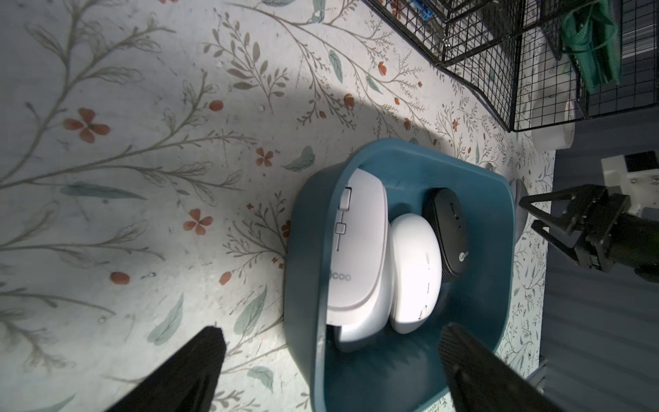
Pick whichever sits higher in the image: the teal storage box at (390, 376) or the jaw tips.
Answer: The jaw tips are higher in the image.
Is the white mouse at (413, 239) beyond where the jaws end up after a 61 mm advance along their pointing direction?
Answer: Yes.
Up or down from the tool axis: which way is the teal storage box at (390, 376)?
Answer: The gripper should go down.
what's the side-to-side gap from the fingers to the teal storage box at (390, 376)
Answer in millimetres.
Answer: About 47 mm to the right.
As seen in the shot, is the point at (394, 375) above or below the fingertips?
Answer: The point at (394, 375) appears below the fingertips in the shot.
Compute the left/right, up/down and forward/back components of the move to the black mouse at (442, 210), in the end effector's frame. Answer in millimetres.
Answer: Using the gripper's own axes, the move from the fingertips to the black mouse at (442, 210) is 120 mm to the right, 25 mm down and 150 mm forward.
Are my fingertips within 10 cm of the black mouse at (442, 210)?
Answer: No.
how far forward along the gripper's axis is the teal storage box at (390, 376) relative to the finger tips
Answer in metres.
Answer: 0.040 m more.
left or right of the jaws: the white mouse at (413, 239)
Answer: Right, no doubt.
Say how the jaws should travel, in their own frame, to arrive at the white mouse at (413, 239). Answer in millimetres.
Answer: Shift 75 mm to the right, 29 mm down and 107 mm forward.
